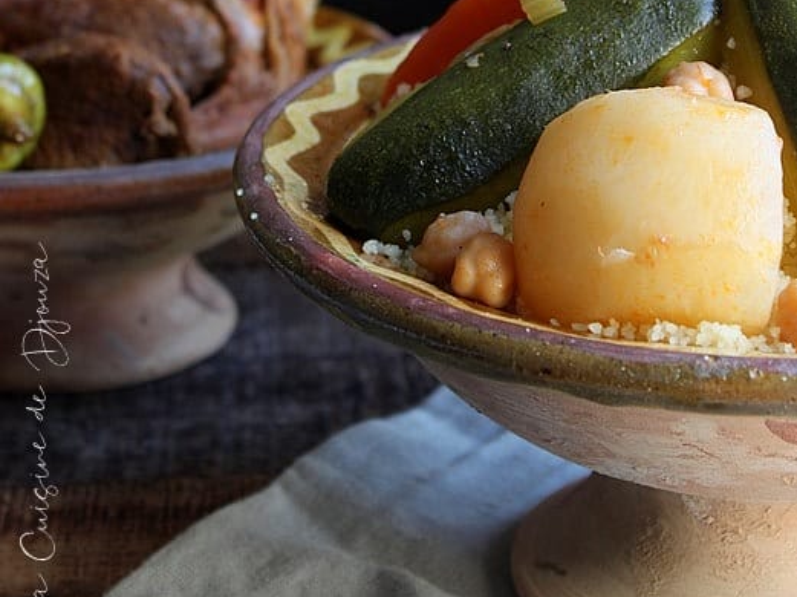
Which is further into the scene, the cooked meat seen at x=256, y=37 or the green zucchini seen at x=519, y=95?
the cooked meat
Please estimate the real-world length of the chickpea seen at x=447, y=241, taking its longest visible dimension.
0.015 m
